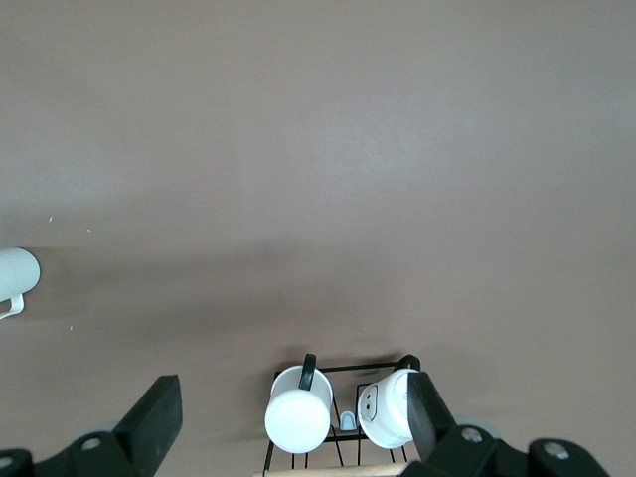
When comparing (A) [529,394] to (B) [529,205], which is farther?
(A) [529,394]

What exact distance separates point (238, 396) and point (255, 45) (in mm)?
574

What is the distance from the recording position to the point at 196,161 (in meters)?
0.608

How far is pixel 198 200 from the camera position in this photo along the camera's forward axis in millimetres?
617

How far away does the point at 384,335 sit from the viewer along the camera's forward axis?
2.118 ft

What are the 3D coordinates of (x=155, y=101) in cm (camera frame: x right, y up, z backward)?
(-25.7, 21.6, -59.6)

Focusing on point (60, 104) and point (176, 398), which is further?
point (60, 104)

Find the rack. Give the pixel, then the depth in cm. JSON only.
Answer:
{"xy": [343, 397], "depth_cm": 66.1}

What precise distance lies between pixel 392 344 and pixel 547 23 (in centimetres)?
55.4

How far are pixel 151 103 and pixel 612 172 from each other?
735 millimetres

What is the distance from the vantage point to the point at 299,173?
2.000 ft

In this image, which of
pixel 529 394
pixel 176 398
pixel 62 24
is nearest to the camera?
pixel 176 398

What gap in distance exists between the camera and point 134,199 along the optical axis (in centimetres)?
61.7

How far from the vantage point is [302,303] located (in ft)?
2.096

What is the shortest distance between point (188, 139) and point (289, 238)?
22.2 cm

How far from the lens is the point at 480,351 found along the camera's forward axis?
2.124 feet

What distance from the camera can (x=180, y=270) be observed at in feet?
2.075

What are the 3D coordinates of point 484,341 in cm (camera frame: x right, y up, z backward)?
(27.6, -17.1, -64.5)
